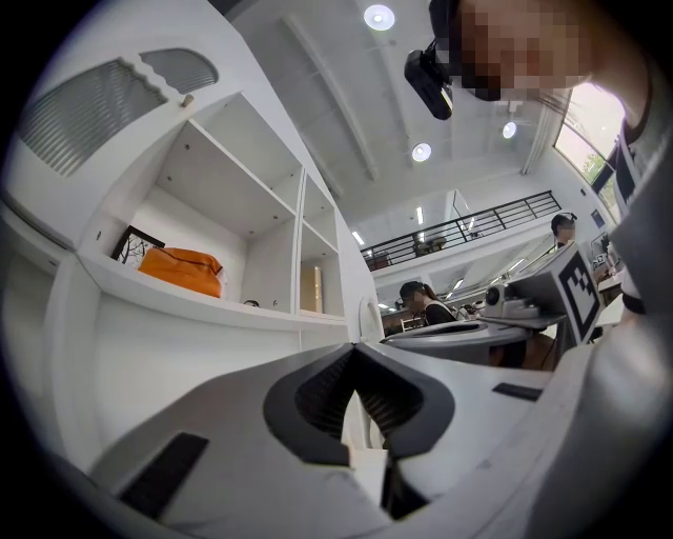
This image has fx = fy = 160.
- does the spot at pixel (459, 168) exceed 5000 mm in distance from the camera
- no
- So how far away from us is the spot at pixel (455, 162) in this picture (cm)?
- 255.6 cm from the camera.
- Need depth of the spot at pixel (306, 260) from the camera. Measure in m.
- The spot at pixel (306, 260) sits about 0.718 m away.
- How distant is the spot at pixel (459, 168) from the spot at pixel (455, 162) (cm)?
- I get 18.3 cm.
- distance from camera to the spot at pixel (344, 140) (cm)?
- About 233.1 cm.
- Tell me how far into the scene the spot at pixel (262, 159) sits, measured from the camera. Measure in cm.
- It's roughly 51.7 cm from the lens.
